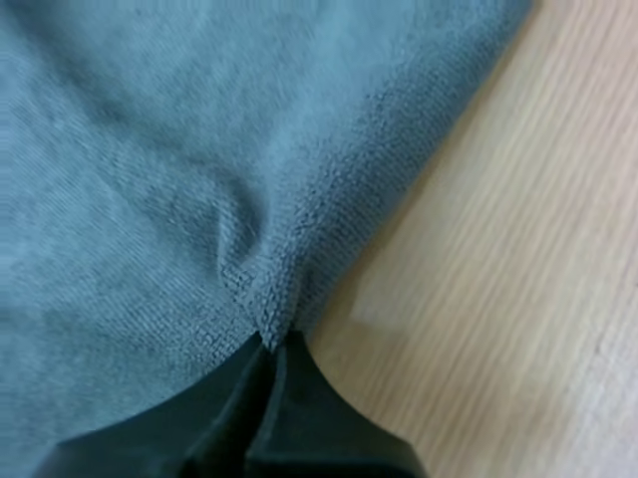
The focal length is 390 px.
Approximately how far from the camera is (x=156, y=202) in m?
0.16

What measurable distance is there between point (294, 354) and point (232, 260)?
51 mm

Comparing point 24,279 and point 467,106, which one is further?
point 24,279

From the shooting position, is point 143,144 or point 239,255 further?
point 143,144

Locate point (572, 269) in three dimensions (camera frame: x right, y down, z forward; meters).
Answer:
(0.078, 0.008, 0.119)

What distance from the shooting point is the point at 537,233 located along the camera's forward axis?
124mm

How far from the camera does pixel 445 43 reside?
0.432 feet

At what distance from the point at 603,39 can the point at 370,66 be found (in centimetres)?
7.7

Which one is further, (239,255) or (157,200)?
(157,200)

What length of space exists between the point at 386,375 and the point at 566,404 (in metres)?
0.05

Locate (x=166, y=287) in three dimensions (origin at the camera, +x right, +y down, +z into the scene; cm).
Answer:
(-6.1, 1.8, 15.1)

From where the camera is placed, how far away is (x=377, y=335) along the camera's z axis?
0.14 meters

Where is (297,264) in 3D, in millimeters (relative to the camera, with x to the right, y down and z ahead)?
(-8, 7, 118)

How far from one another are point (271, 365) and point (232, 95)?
119 mm

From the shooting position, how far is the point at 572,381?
0.375 ft

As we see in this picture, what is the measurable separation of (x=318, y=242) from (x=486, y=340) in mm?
63

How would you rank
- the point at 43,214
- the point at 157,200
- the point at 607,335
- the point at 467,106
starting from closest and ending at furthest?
the point at 607,335 → the point at 467,106 → the point at 157,200 → the point at 43,214

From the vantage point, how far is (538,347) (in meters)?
0.12

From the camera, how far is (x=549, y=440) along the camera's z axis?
0.372 ft

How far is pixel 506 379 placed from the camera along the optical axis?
12.0cm

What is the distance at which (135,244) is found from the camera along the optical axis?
162 mm

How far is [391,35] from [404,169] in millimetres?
52

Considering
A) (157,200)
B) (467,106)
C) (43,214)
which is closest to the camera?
(467,106)
